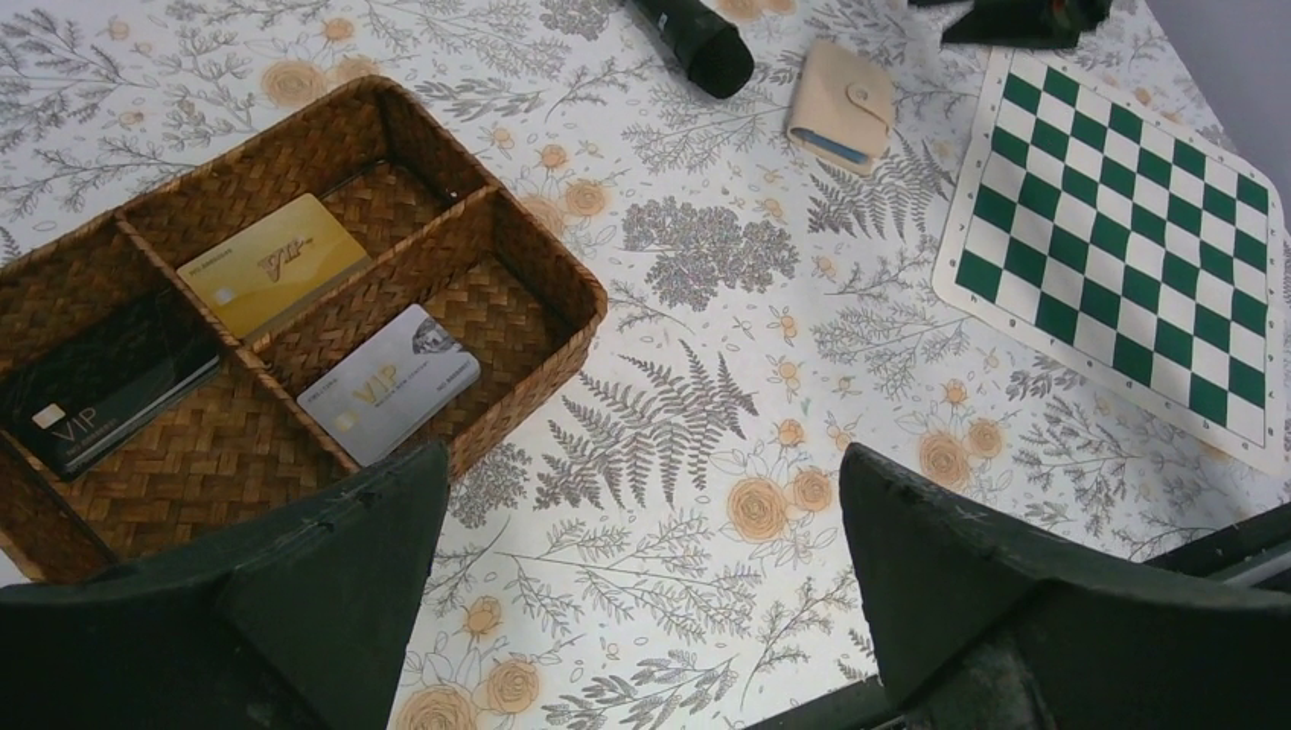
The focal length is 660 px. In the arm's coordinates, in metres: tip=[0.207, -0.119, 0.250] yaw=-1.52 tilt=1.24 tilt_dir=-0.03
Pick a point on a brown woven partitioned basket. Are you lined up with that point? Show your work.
Brown woven partitioned basket: at (230, 455)
Going straight down, the gripper lands at: (540, 551)
Offset right in the image ≈ -0.167 m
Offset up in the image ≈ 0.044 m
Image right, in the arm's axes = (cos(yaw), sin(yaw)) = (cos(-1.52), sin(-1.52)) = (0.051, -0.999)
Image up, in the arm's axes = (-sin(yaw), cos(yaw)) = (0.999, 0.051)
Move = offset right * image right + offset up * image up = -0.167 * (0.051, -0.999) + 0.044 * (0.999, 0.051) = (0.035, 0.169) m
Goal = tip + move = (0.207, -0.119) + (0.035, 0.169) = (0.242, 0.050) m
Distance to move = sqrt(0.035^2 + 0.169^2) = 0.173 m
Lined up (within 0.02 m)? 0.173 >= 0.02, so no
